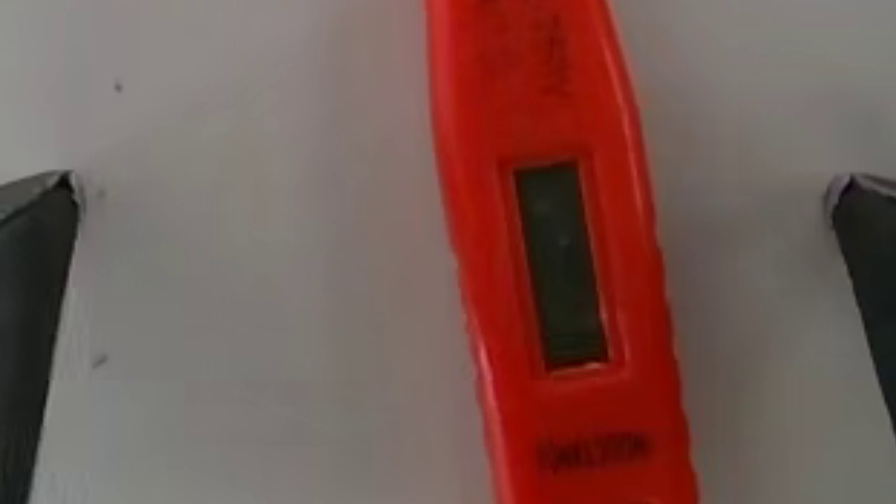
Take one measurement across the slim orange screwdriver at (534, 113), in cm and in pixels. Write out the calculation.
True size ≈ 1.6 cm
Endpoints: (437, 130), (633, 97)
Apparent size = √((633 - 437)² + (130 - 97)²) = 199 px
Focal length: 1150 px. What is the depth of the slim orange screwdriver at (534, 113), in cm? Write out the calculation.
Distance = focal length × true size / apparent size = 1150 × 1.6 / 199 = 9.2 cm
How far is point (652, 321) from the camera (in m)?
0.09
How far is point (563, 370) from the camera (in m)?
0.09
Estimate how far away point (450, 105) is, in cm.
9.3
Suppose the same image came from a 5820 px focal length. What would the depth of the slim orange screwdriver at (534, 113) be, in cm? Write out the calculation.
Distance = focal length × true size / apparent size = 5820 × 1.6 / 199 = 46.8 cm
